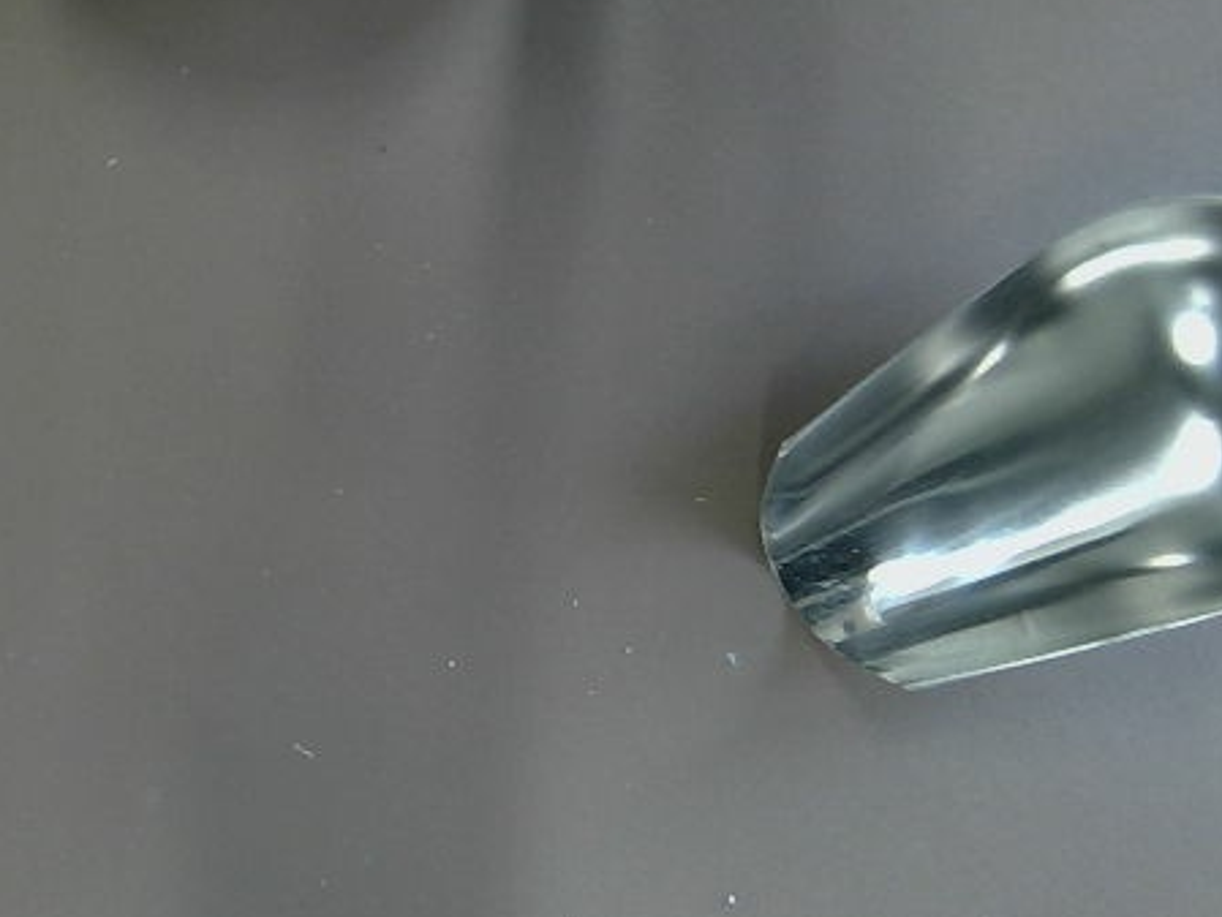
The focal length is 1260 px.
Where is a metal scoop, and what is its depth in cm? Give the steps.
Location: (1068, 444)
Opposite edges: (1011, 272), (1109, 643)
Size in the image = sqrt((1109 - 1011)**2 + (643 - 272)**2) = 384 px
True size ~ 9.4 cm
Distance from the camera = focal length * true size / size in the image = 1260 * 9.4 / 384 = 30.8 cm
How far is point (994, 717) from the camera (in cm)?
32.8
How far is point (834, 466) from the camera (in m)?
0.320
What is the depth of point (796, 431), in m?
0.339
